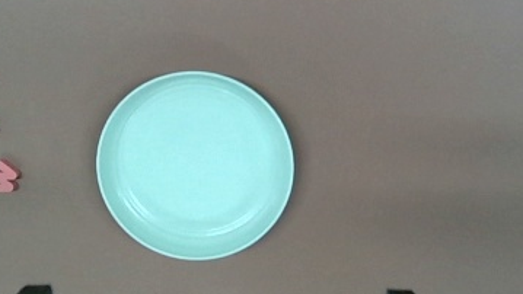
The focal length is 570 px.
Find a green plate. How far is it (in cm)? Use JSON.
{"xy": [194, 166], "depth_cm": 58.7}
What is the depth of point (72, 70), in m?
0.58
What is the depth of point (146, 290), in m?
0.62
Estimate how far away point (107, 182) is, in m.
0.57
